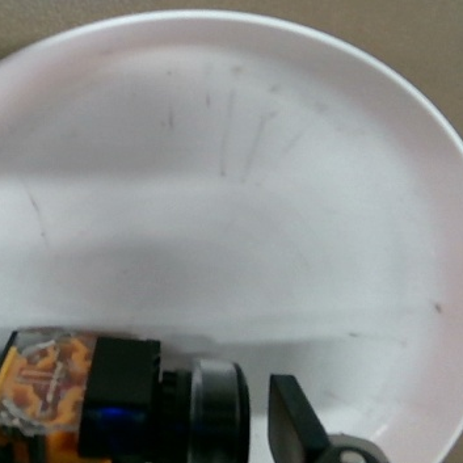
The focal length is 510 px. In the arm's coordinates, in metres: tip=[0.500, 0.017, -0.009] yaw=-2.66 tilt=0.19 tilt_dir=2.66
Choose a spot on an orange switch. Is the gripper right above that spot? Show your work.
Orange switch: at (110, 416)
Where the gripper would land: (124, 386)
Error right in the picture: about -0.005 m
Error up in the picture: about 0.018 m (measured in the arm's xy plane; from this camera angle, the point appears below the landing spot)
Picture right, in the arm's axes = (cos(yaw), sin(yaw)) = (cos(-2.66), sin(-2.66)) = (-0.886, -0.463)
Picture up, in the arm's axes = (-sin(yaw), cos(yaw)) = (0.463, -0.886)
Move = error right * picture right + error up * picture up = -0.005 * (-0.886, -0.463) + 0.018 * (0.463, -0.886) = (0.013, -0.014) m
New position = tip + move = (0.500, 0.017) + (0.013, -0.014) = (0.513, 0.003) m
Length of the move = sqrt(0.013^2 + (-0.014)^2) = 0.019 m
Lined up (within 0.02 m)? 0.019 < 0.02, so yes
